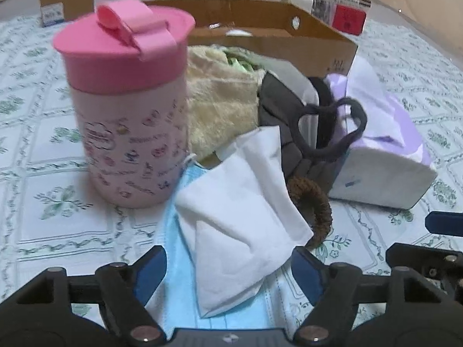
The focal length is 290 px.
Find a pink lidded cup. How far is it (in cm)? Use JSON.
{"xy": [126, 100], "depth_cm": 15.2}
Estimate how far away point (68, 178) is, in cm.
22.8
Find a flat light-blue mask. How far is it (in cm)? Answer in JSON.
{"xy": [176, 245], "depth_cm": 20.2}
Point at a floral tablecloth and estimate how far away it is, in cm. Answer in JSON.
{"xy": [7, 153], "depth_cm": 23.2}
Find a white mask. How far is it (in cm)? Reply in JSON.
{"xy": [241, 215], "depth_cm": 18.3}
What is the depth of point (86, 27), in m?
0.147
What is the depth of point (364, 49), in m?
0.544
